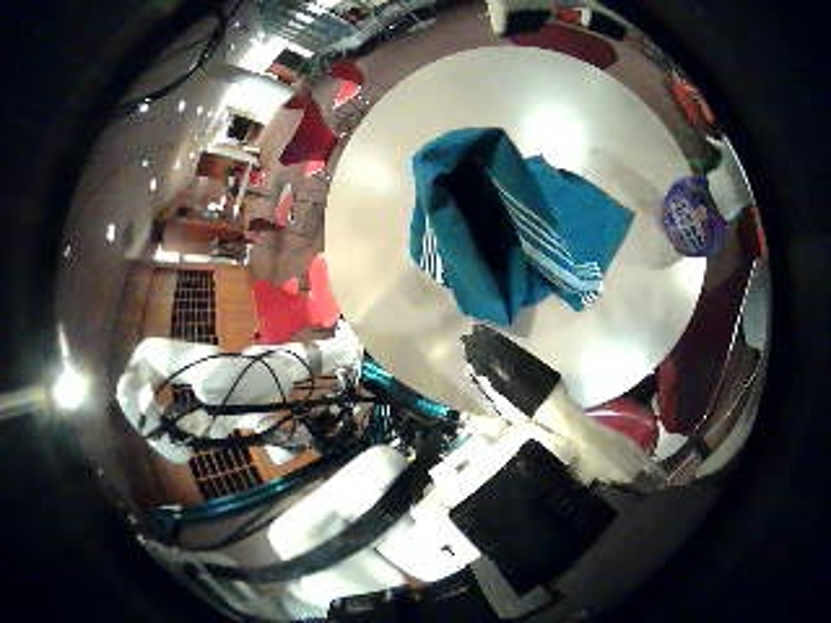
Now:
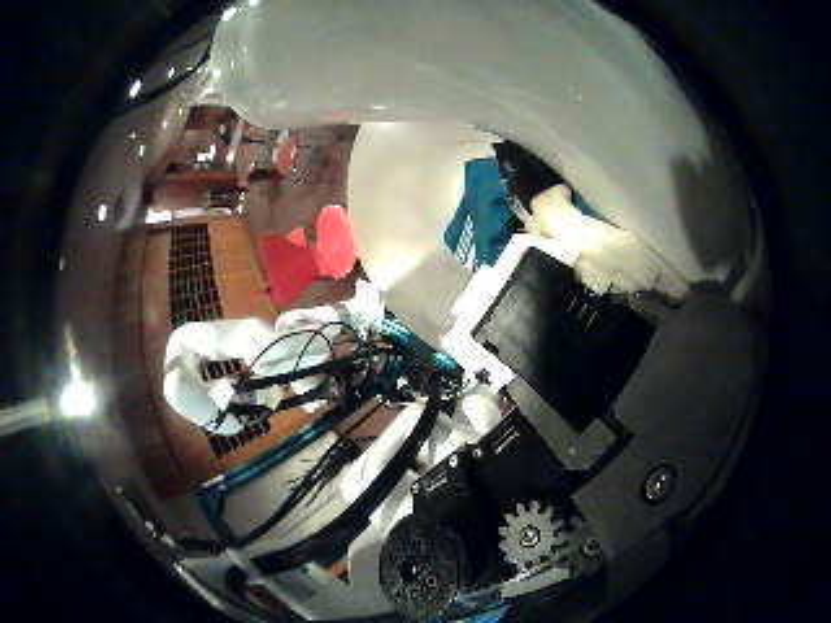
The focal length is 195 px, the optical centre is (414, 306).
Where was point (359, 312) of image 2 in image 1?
[336, 353]
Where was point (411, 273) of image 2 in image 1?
[382, 302]
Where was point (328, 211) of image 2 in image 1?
[319, 258]
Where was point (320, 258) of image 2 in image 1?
[313, 307]
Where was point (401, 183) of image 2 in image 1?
[370, 209]
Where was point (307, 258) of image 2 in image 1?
[300, 306]
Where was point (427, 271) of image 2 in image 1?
[398, 297]
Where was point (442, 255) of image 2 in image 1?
[413, 276]
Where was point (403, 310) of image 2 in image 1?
[377, 346]
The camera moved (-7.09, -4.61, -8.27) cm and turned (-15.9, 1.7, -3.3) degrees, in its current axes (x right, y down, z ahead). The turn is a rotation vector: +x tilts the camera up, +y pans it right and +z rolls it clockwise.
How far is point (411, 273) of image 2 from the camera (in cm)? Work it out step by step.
Same point in image 1: (382, 302)
Lens distortion: small
With the camera's turn undone = (382, 302) rotated by (15.9, -1.7, 3.3) degrees = (376, 244)
Shift in x = 376 - 411 = -35 px
Pixels from centre = 376 - 414 = -38 px
Depth = (focal length * move right - pixels from centre * move ahead) / shift = (195 * (-7.09) - (-38) * (-8.27)) / (-35) = (-1382.55 - 314.26) / (-35) = -1696.81 / (-35) = 48.5 cm
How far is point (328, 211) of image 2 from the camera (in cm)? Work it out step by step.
Same point in image 1: (319, 258)
Lens distortion: too large to triangulate
Depth ≈ 107.5 cm
